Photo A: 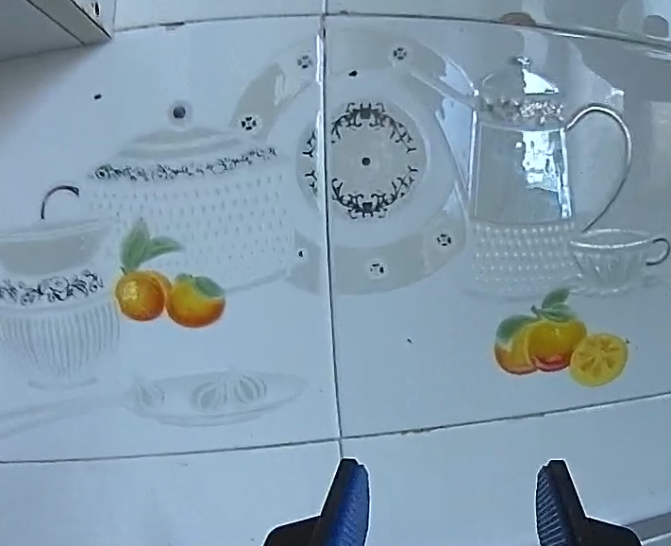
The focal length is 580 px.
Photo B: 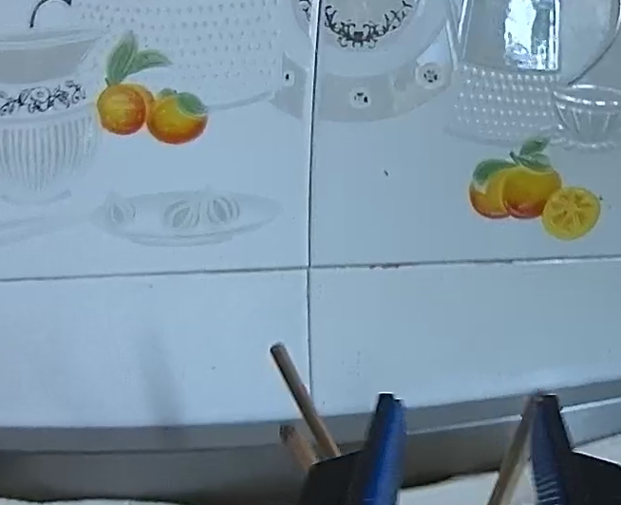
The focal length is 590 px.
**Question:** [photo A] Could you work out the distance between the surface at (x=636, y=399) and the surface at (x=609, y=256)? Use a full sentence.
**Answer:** The segment joining the surface at (x=636, y=399) and the surface at (x=609, y=256) has a length of 11.0 cm.

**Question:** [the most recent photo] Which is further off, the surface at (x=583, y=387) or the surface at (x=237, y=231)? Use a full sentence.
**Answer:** When the surface at (x=583, y=387) and the surface at (x=237, y=231) are compared by camera distance, the farther is the surface at (x=583, y=387).

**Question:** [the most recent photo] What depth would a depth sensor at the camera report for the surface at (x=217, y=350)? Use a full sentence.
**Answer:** Looking through the camera, the surface at (x=217, y=350) is about 37.0 cm away.

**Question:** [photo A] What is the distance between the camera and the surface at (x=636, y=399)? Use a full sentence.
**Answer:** The distance between the camera and the surface at (x=636, y=399) comes out to 36.6 cm.

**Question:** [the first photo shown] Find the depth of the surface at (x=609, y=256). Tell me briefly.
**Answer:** The surface at (x=609, y=256) sits 34.7 cm from the camera.

